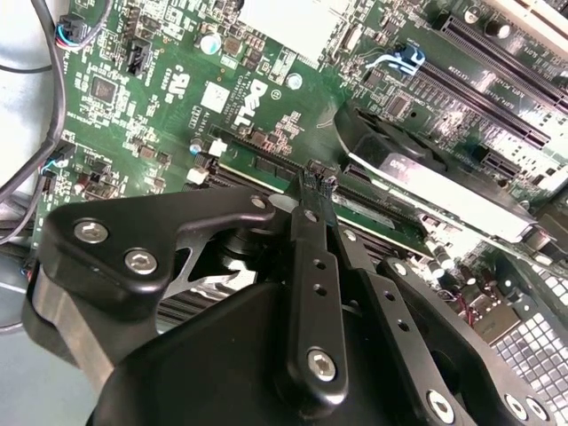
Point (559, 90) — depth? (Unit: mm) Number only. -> 172
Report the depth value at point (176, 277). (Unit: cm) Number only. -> 9.6
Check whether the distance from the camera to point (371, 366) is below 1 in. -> No.
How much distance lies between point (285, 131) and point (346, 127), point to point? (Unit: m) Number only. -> 0.060
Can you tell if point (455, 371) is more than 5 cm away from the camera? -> Yes.
